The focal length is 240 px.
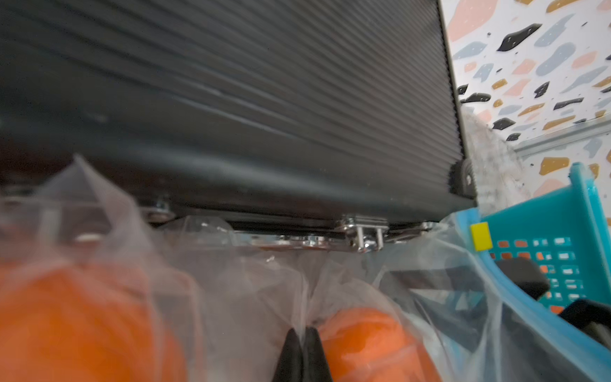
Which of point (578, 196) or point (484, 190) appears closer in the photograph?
point (578, 196)

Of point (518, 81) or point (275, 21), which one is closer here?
point (275, 21)

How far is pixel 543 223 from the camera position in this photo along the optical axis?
205 mm

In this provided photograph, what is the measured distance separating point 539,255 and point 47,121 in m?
0.305

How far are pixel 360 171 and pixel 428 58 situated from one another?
4.10 inches

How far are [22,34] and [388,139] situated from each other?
0.343ft

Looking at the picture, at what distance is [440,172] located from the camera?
0.129 metres

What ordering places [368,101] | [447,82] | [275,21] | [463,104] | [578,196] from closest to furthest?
[275,21]
[368,101]
[447,82]
[578,196]
[463,104]

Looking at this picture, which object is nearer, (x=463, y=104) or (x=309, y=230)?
(x=309, y=230)

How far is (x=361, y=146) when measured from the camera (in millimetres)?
92

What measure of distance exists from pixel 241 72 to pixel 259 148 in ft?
0.064

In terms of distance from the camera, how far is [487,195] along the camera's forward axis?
0.369m

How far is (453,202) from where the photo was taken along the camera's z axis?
0.433 ft

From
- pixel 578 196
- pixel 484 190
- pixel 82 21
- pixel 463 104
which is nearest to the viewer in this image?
pixel 82 21

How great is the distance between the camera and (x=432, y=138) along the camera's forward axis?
130mm

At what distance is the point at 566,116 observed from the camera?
1.609ft

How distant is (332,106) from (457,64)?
1.187 feet

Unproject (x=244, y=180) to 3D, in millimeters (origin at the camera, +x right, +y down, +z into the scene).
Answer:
(-16, -2, 63)

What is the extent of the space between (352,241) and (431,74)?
0.108 metres

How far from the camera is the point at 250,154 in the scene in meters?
0.062

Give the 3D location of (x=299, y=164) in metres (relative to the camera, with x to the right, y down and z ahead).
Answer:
(-0.002, -0.007, 0.072)

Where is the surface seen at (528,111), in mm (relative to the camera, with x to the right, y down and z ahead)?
(427, -141, 465)

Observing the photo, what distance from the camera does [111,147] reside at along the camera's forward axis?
0.046 meters
